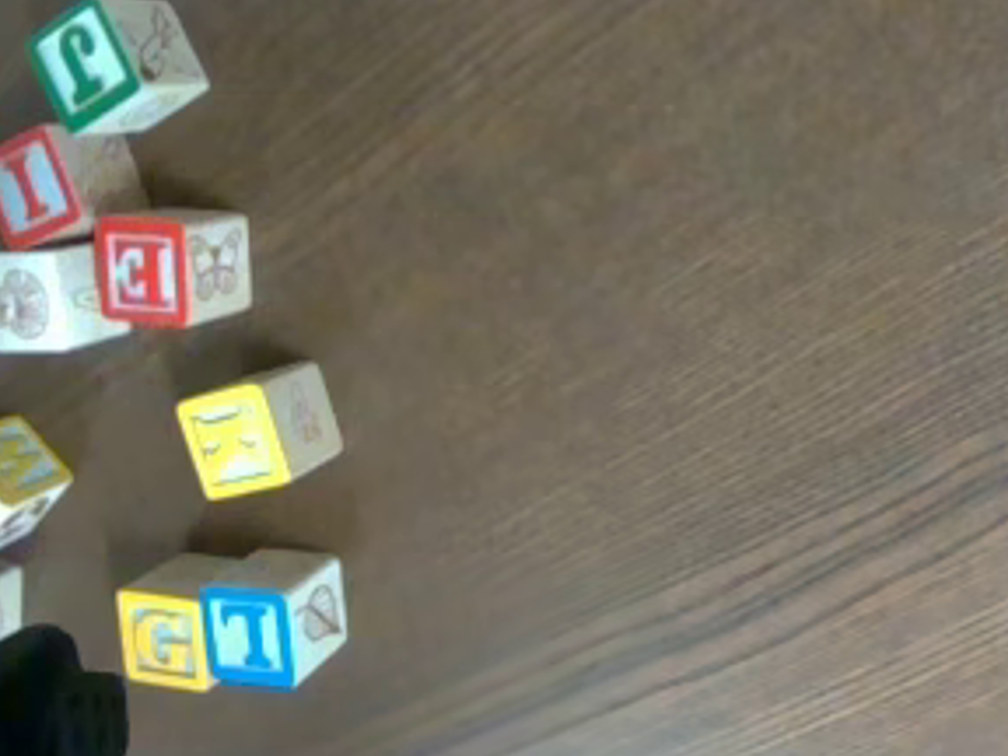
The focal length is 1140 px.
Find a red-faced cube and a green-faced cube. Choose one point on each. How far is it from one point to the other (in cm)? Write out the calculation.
Red-faced cube: pixel (176, 250), depth ≈ 32.1 cm
Green-faced cube: pixel (113, 57), depth ≈ 31.5 cm
Gap across the image ≈ 5.6 cm
Depth gap = 32.1 − 31.5 = 0.6 cm
Distance = √(gap across the image² + depth gap²) = √(5.6² + 0.6²) = 5.6 cm
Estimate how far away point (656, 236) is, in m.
0.31
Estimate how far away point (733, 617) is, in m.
0.33
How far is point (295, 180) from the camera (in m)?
0.34
